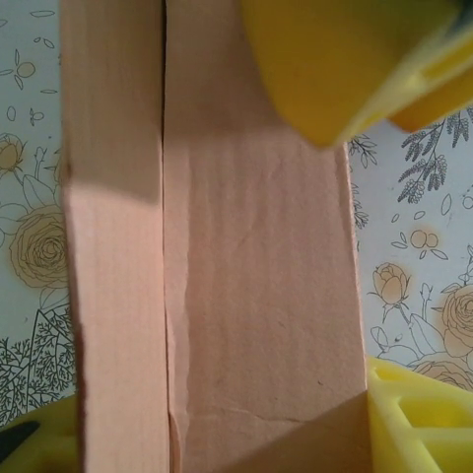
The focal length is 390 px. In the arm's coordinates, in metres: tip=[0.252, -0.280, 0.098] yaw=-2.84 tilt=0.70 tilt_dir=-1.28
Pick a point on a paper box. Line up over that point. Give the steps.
Paper box: at (260, 297)
Going straight down, the gripper lands at: (270, 377)
Error right in the image ~ -0.001 m
Error up in the image ~ 0.016 m
Image right, in the arm's axes = (cos(yaw), sin(yaw)) = (cos(-2.84), sin(-2.84)) = (-0.955, -0.297)
Image up, in the arm's axes = (-sin(yaw), cos(yaw)) = (0.297, -0.955)
Move = error right * image right + error up * image up = -0.001 * (-0.955, -0.297) + 0.016 * (0.297, -0.955) = (0.006, -0.015) m
Goal = tip + move = (0.252, -0.280) + (0.006, -0.015) = (0.258, -0.295) m
Length of the move = sqrt(0.006**2 + (-0.015)**2) = 0.016 m
Lined up before moving (within 0.02 m)? 0.016 < 0.02, so yes
